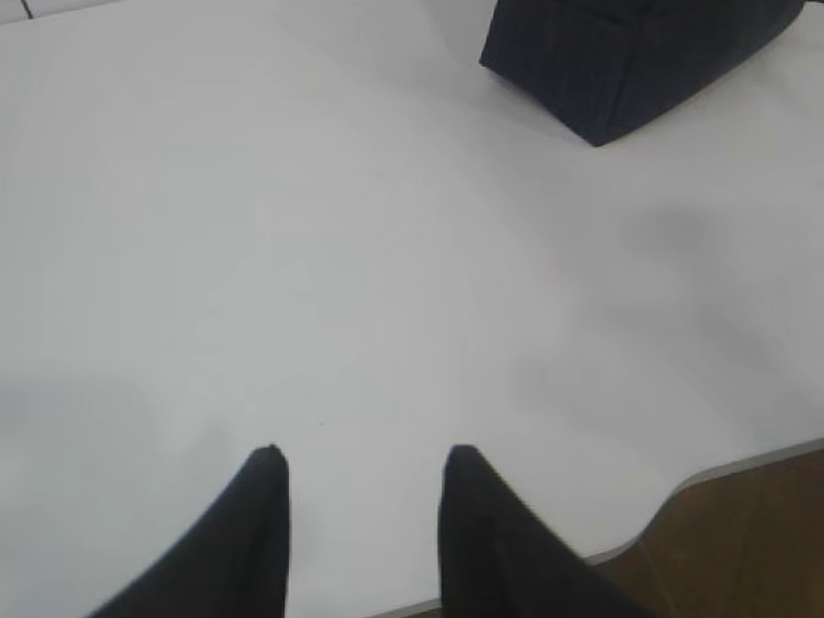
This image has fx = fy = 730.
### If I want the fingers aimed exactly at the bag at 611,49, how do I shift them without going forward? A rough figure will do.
6 inches to the right / 2 inches up

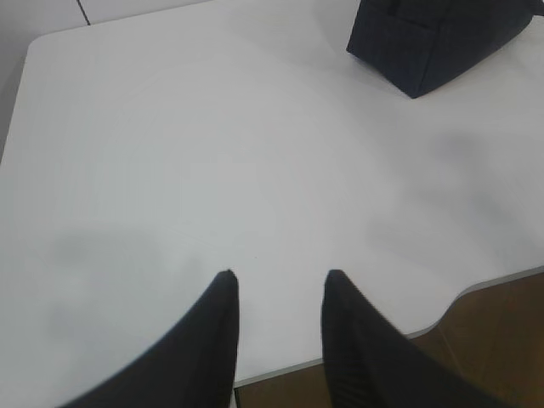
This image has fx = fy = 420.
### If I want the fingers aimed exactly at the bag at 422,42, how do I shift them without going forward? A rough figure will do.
6 inches to the right / 2 inches up

